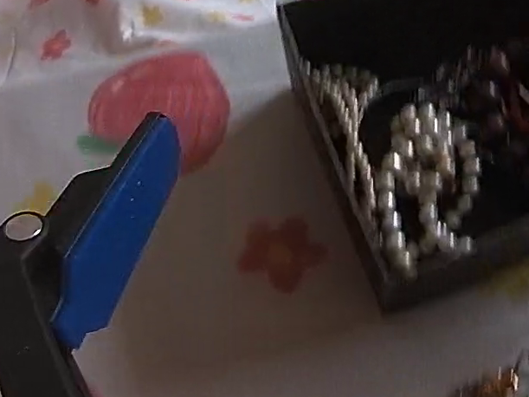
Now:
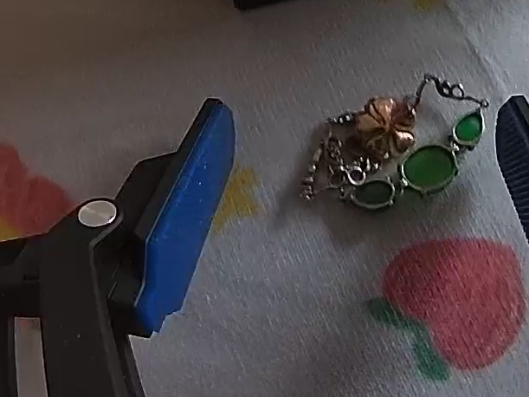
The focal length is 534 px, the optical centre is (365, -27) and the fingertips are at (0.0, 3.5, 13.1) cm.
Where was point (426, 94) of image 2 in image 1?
[522, 363]
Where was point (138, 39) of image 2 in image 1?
[306, 339]
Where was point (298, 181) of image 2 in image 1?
out of view
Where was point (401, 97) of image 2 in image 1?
[505, 367]
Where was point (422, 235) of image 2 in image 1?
out of view
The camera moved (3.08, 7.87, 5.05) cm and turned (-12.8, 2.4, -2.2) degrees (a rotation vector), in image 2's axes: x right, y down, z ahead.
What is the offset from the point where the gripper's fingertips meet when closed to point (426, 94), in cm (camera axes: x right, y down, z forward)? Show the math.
Match in image 1: (522, 363)
Lens distortion: too large to triangulate
Depth ≈ 13.5 cm
Right of the camera = (x - centre x) · depth / focal length = (426 - 365) · 13.5 / 534 = 1.5 cm
Down from the camera = (y - centre y) · depth / focal length = (94 - (-27)) · 13.5 / 534 = 3.1 cm
Offset = (right, down, depth) - fingertips = (1.5, 3.1, 13.5) - (0.0, 3.5, 13.1) = (1.5, -0.4, 0.4) cm
Would the fingertips close on that exact spot? maybe
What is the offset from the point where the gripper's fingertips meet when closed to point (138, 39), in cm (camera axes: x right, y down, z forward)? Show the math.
Match in image 1: (306, 339)
Lens distortion: too large to triangulate
Depth ≈ 14.1 cm
Right of the camera ≈ -6.5 cm
Down from the camera ≈ 1.9 cm
Offset = (right, down, depth) - fingertips = (-6.5, 1.9, 14.1) - (0.0, 3.5, 13.1) = (-6.5, -1.6, 1.0) cm
Would the fingertips close on that exact spot? no
